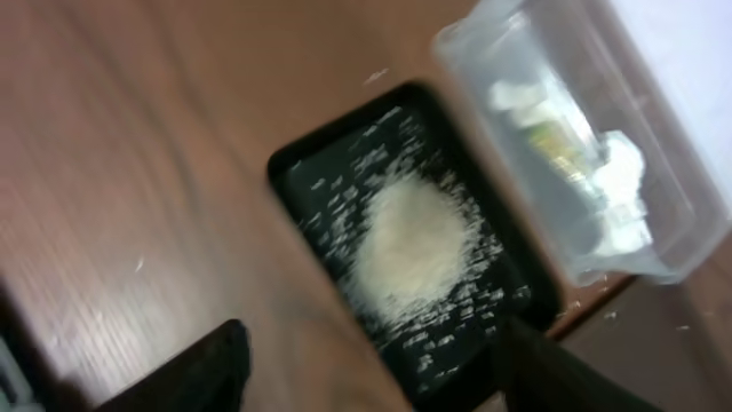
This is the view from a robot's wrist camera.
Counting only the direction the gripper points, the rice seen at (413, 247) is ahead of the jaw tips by 9.4 in.
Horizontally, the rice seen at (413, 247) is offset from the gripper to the right.
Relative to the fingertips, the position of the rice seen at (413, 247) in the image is higher.
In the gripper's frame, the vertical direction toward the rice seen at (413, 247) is down.
